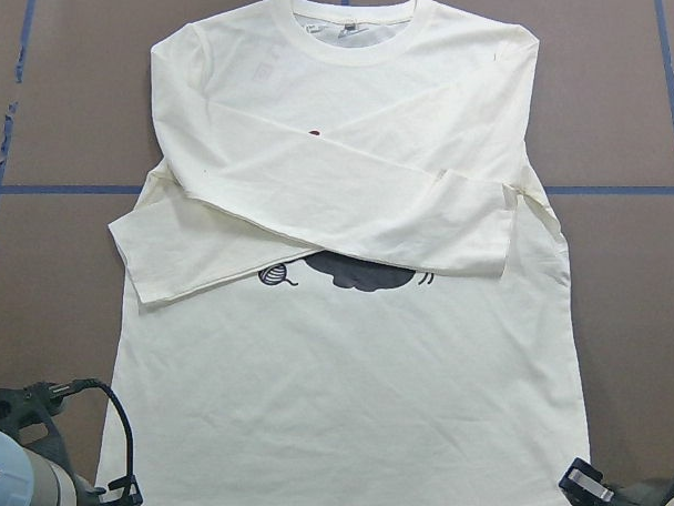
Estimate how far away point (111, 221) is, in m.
0.881
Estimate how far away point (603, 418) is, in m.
0.809
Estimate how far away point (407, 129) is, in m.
0.922
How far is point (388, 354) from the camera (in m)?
0.817
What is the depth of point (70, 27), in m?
0.974
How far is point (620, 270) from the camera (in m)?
0.866
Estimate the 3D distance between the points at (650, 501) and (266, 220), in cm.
51.0
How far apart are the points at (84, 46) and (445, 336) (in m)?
0.577
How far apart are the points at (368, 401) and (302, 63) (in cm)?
42.5
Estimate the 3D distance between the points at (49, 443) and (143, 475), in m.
0.191
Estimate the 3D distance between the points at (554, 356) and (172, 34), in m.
0.606
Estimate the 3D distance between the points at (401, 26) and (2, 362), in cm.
61.3
